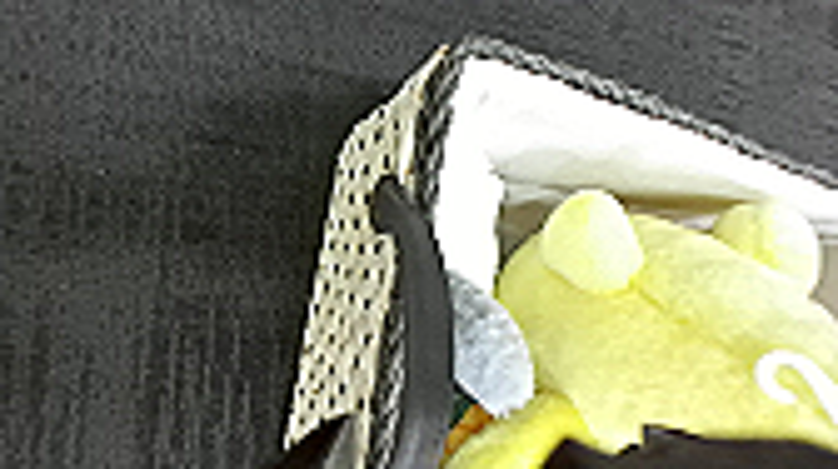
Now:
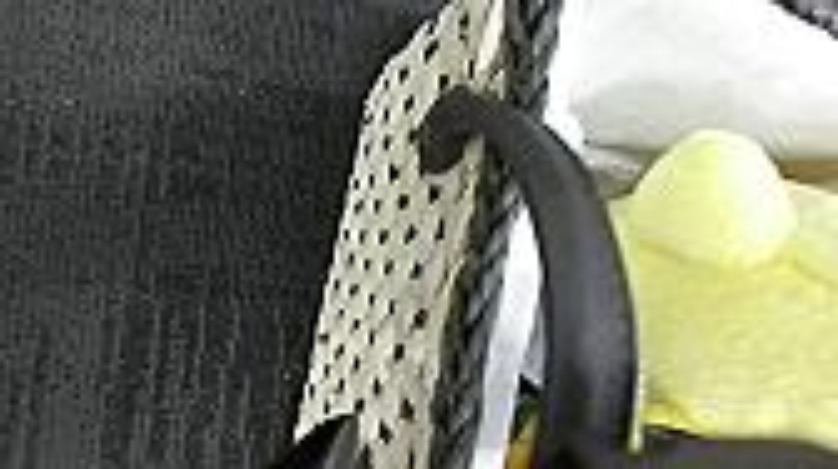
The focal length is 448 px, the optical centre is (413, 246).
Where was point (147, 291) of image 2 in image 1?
[165, 317]
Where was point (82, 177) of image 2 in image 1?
[113, 229]
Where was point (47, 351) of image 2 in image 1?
[90, 367]
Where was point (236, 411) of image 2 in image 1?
[239, 411]
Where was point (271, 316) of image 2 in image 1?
[267, 333]
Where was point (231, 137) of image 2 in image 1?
[230, 189]
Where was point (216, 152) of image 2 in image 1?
[218, 202]
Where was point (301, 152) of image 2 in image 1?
[287, 198]
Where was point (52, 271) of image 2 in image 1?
[92, 305]
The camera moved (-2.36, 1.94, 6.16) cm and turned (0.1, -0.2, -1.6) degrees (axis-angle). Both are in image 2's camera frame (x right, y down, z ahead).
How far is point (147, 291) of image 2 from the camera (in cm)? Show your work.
Same point in image 1: (165, 317)
Lens distortion: small
Without the rotation = (165, 317) rotated by (-0.1, 0.2, 1.6) degrees = (165, 311)
Shift in y = 311 - 291 = 20 px
Pixels from centre = 311 - 246 = 65 px
Depth = (focal length * move down - pixels from centre * move ahead) / shift = (448 * 1.94 - 65 * 6.16) / 20 = (869.12 - 400.4) / 20 = 468.72 / 20 = 23.4 cm
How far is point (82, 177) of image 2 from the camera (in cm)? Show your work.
Same point in image 1: (113, 229)
Lens distortion: small
Without the rotation = (113, 229) rotated by (-0.1, 0.2, 1.6) degrees = (116, 221)
Shift in y = 221 - 177 = 44 px
Pixels from centre = 221 - 246 = -25 px
Depth = (focal length * move down - pixels from centre * move ahead) / shift = (448 * 1.94 - (-25) * 6.16) / 44 = (869.12 - (-154)) / 44 = 1023.12 / 44 = 23.3 cm
